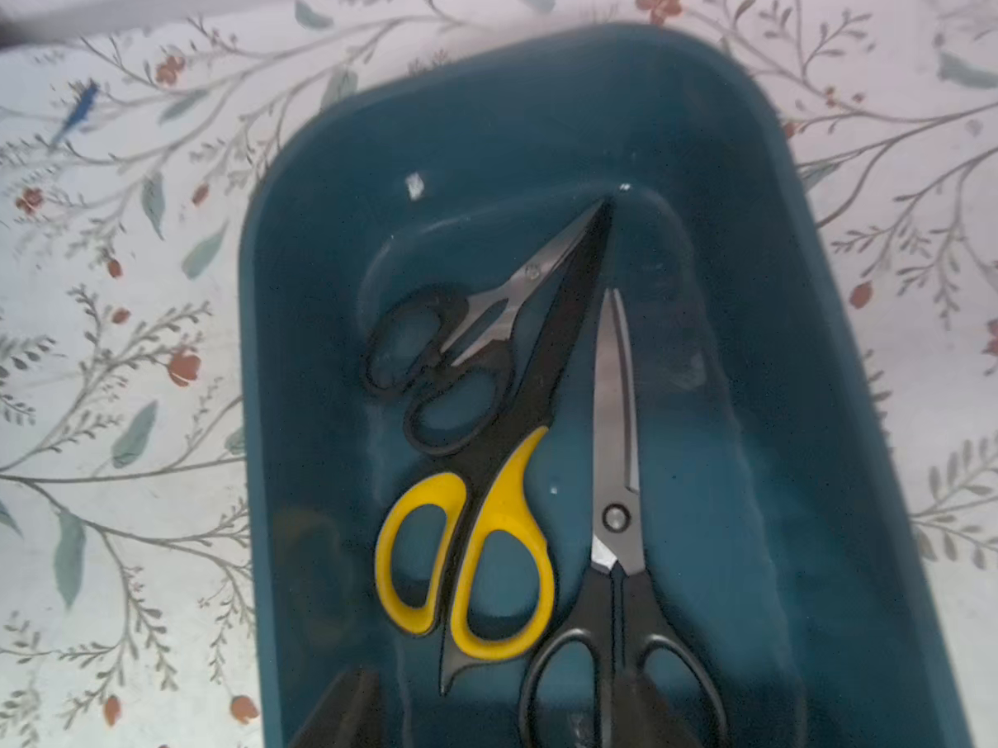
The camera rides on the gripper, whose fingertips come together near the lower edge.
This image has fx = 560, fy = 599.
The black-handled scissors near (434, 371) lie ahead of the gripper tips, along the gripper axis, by 14.3 centimetres.
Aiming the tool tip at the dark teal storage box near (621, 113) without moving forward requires 4.6 centimetres right and 8.3 centimetres up.
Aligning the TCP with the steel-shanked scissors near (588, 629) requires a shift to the right.
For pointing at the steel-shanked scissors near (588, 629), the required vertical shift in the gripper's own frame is down.
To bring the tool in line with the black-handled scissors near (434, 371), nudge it left.
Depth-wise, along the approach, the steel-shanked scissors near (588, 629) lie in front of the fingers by 7.8 centimetres.
